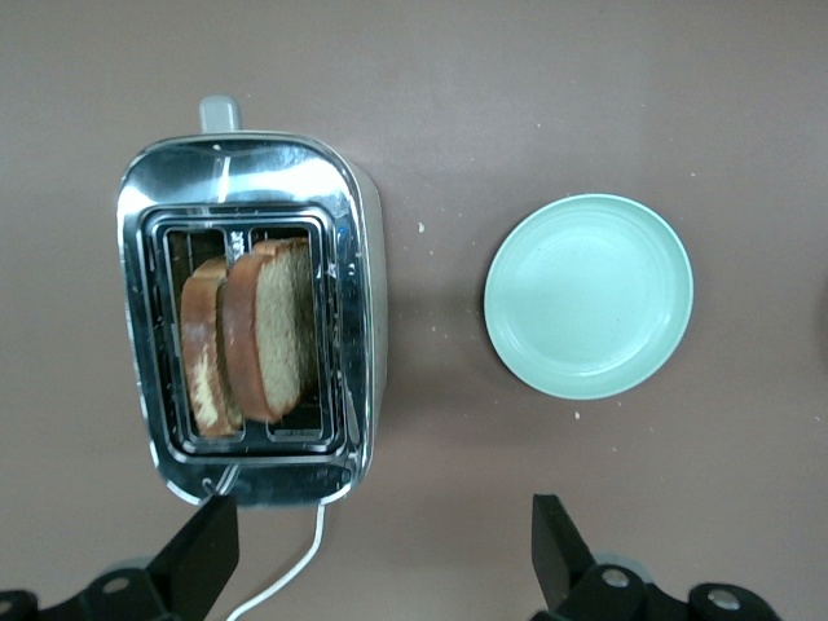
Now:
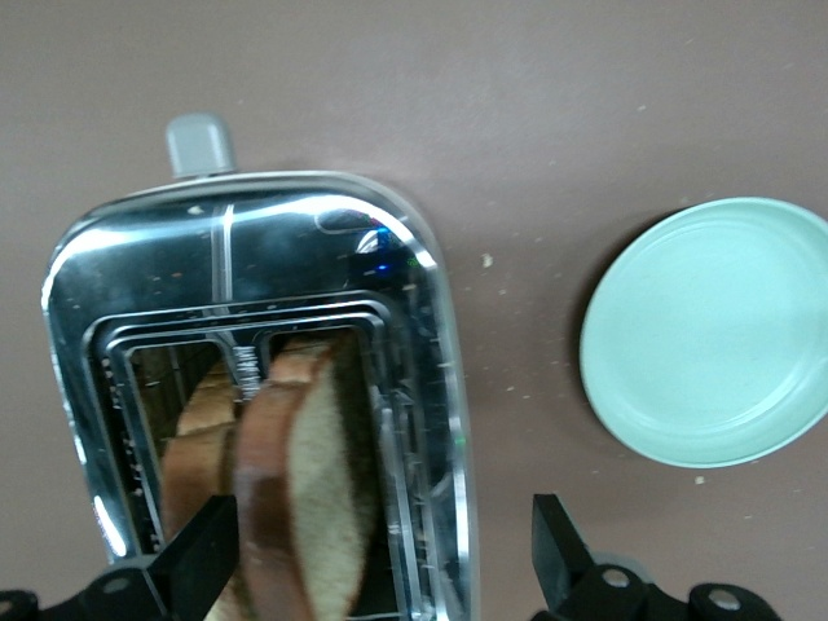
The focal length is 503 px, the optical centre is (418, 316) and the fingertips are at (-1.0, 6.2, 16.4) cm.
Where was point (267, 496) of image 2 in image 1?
[242, 302]
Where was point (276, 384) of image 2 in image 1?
[254, 253]
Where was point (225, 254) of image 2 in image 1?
[229, 174]
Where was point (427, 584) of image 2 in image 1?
[340, 410]
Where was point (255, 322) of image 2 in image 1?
[245, 220]
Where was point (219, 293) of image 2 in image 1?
[223, 198]
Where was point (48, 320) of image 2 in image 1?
[118, 207]
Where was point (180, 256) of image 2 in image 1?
[201, 173]
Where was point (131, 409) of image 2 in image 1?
[162, 268]
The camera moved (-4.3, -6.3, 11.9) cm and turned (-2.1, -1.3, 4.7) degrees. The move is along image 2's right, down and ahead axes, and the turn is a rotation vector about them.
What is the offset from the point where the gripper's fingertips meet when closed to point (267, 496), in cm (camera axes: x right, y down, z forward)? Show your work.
Match in image 1: (242, 302)
Lens distortion: small
Corrected for the turn = (242, 302) rotated by (2.1, 1.3, -4.7) degrees = (253, 298)
Shift in y = 298 - 496 = -198 px
Pixels from centre = 298 - 316 = -18 px
Depth = (focal length * move down - pixels from centre * move ahead) / shift = (503 * (-6.3) - (-18) * 11.9) / (-198) = (-3168.9 - (-214.2)) / (-198) = -2954.7 / (-198) = 14.9 cm
Right of the camera = (x - centre x) * depth / focal length = (267 - 418) * 14.9 / 503 = -4.5 cm
Down from the camera = (y - centre y) * depth / focal length = (496 - 316) * 14.9 / 503 = 5.3 cm
From the fingertips = (right, down, depth) - fingertips = (-4.5, 5.3, 14.9) - (-1.0, 6.2, 16.4) = (-3.5, -0.9, -1.5) cm
Is that point where the fingertips would close? maybe
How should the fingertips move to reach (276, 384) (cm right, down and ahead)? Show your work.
Match in image 1: (254, 253)
Lens distortion: small
Corrected for the turn = (254, 253) rotated by (2.1, 1.3, -4.7) degrees = (260, 248)
Shift in y = 248 - 384 = -136 px
Pixels from centre = 248 - 316 = -68 px
Depth = (focal length * move down - pixels from centre * move ahead) / shift = (503 * (-6.3) - (-68) * 11.9) / (-136) = (-3168.9 - (-809.2)) / (-136) = -2359.7 / (-136) = 17.4 cm
Right of the camera = (x - centre x) * depth / focal length = (276 - 418) * 17.4 / 503 = -4.9 cm
Down from the camera = (y - centre y) * depth / focal length = (384 - 316) * 17.4 / 503 = 2.4 cm
From the fingertips = (right, down, depth) - fingertips = (-4.9, 2.4, 17.4) - (-1.0, 6.2, 16.4) = (-3.9, -3.8, 1.0) cm
Is that point where the fingertips would close? no
